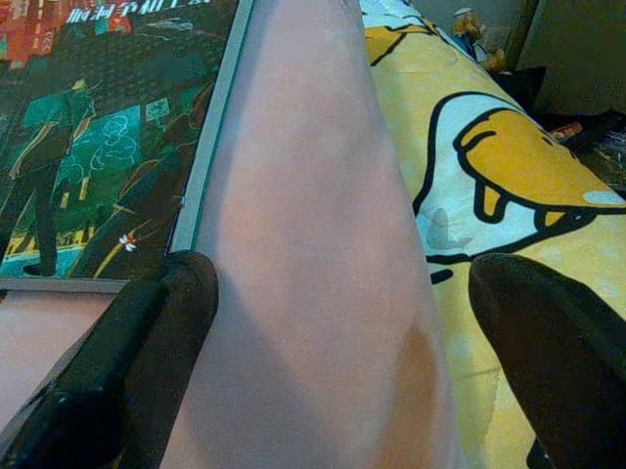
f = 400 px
<question>Which is closer: point (79,283), point (170,86)?</question>
<answer>Point (79,283).</answer>
<question>how far away is point (92,195) from the camera in this shot
In mm, please.</question>
<answer>117 millimeters.</answer>
<question>between point (226,173) and point (130,313) which is further from camera</question>
<answer>Point (226,173).</answer>
<question>What is the depth value of the pink pillow near (313,244) in mm?</question>
<answer>122 millimeters.</answer>
<question>the depth at point (290,387) in mm?</question>
<answer>102 millimeters.</answer>
